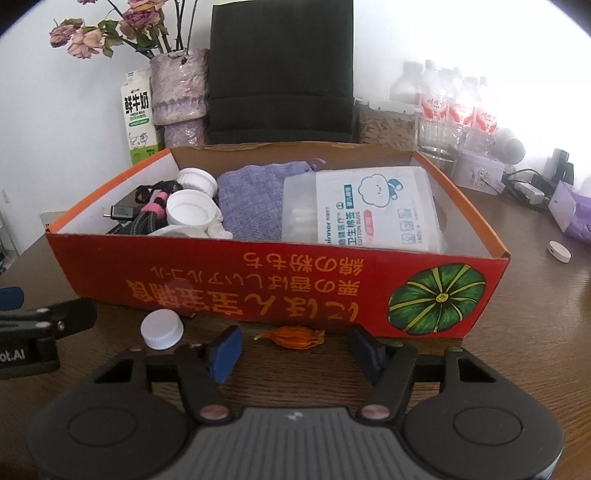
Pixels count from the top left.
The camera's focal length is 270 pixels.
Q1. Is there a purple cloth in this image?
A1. yes

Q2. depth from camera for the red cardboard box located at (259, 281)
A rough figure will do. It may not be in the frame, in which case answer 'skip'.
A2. 146 mm

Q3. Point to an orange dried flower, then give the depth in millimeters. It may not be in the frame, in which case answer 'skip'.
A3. (296, 337), 161 mm

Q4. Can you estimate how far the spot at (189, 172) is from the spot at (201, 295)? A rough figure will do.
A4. 120 mm

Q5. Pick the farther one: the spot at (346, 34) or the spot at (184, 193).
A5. the spot at (346, 34)

